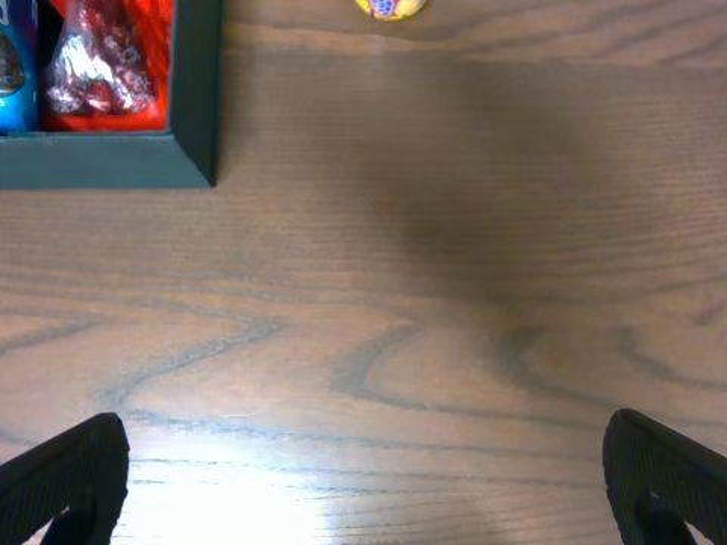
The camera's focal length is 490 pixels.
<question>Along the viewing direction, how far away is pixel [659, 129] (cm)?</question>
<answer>33.1 centimeters</answer>
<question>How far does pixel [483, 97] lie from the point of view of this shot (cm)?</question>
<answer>32.8 centimeters</answer>
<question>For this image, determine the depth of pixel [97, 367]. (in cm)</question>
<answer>28.7 centimeters</answer>
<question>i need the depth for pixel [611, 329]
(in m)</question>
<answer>0.306 meters</answer>
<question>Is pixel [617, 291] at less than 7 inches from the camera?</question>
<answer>No</answer>
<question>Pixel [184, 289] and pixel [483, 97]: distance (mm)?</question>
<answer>231 millimeters</answer>
